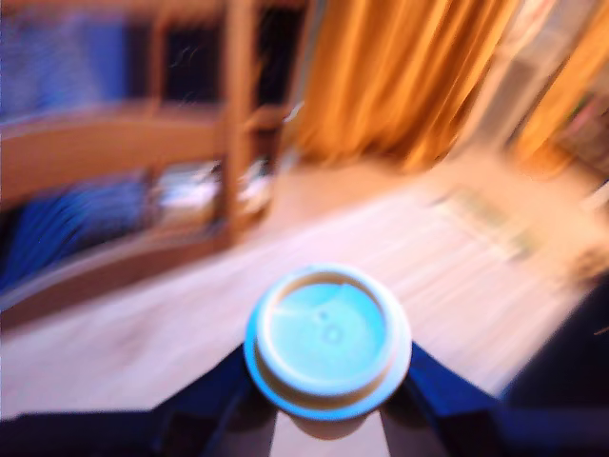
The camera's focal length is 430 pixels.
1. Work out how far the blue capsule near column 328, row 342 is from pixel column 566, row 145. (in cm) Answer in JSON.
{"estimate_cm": 289.8}
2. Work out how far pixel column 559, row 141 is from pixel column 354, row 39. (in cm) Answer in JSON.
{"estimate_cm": 168.7}
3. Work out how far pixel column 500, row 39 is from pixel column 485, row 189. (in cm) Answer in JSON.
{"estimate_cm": 70.8}
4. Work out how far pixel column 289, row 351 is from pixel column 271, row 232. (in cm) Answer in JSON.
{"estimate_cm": 136.8}
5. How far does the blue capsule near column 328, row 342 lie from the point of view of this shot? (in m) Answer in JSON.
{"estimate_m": 0.090}
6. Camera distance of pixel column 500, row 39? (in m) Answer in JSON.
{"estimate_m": 1.621}
